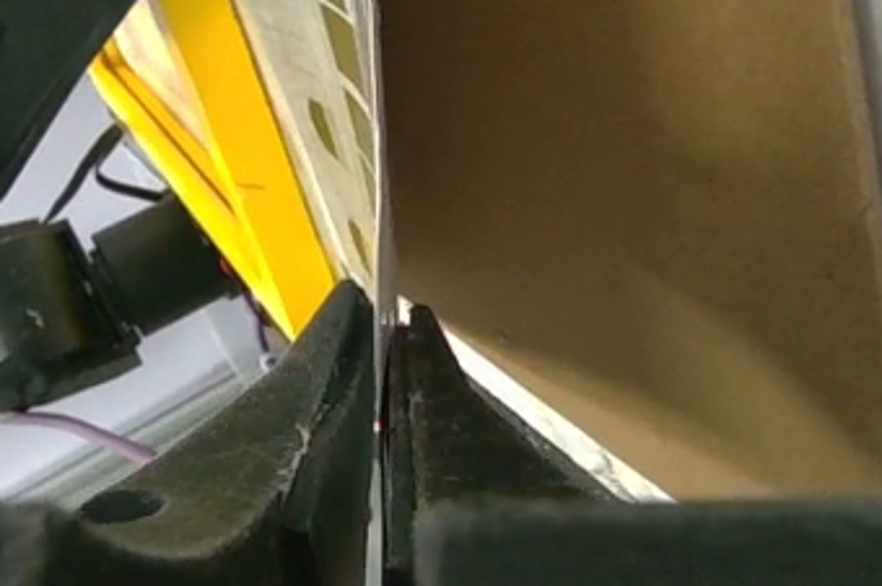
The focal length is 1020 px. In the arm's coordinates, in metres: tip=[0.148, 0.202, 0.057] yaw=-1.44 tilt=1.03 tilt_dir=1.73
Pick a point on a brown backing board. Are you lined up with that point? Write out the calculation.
Brown backing board: pixel (634, 185)
Where the gripper would land, going straight down: (604, 204)
Error right in the picture: about 0.004 m
Error up in the picture: about 0.009 m
Picture right, in the arm's axes = (cos(yaw), sin(yaw)) = (cos(-1.44), sin(-1.44)) = (0.130, -0.991)
Picture up, in the arm's axes = (-sin(yaw), cos(yaw)) = (0.991, 0.130)
Move = error right * picture right + error up * picture up = 0.004 * (0.130, -0.991) + 0.009 * (0.991, 0.130) = (0.009, -0.003) m
New position = tip + move = (0.148, 0.202) + (0.009, -0.003) = (0.157, 0.199) m
Length of the move = sqrt(0.009^2 + (-0.003)^2) = 0.009 m
Lined up (within 0.02 m)? 0.009 < 0.02, so yes
